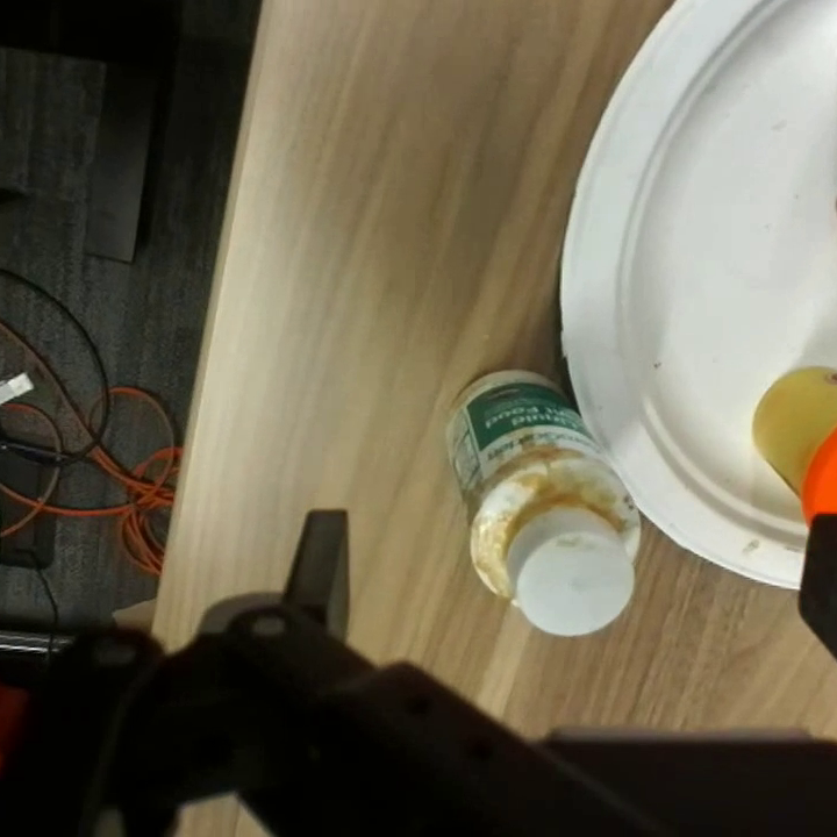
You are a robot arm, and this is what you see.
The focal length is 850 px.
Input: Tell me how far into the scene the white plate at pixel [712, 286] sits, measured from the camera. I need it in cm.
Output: approx. 26.1 centimetres
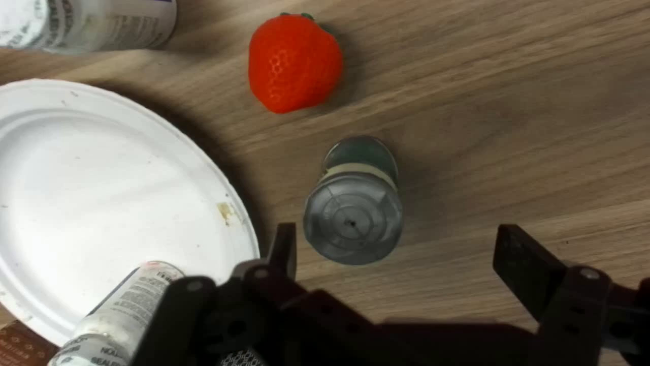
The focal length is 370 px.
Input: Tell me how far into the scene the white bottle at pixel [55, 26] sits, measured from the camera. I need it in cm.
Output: approx. 13.3 centimetres
